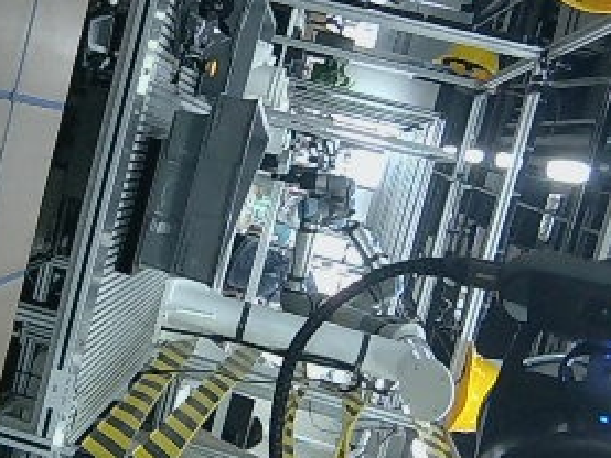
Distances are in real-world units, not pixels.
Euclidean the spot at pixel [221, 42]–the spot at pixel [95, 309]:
2.5 feet
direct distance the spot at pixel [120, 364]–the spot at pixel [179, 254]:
1.7 feet
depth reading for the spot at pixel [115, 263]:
7.0 feet
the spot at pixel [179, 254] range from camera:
7.1 feet
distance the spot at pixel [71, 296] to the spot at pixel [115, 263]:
0.6 feet
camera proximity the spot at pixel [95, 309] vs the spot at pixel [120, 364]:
the spot at pixel [95, 309]
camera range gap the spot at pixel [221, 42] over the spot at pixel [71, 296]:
1.7 feet
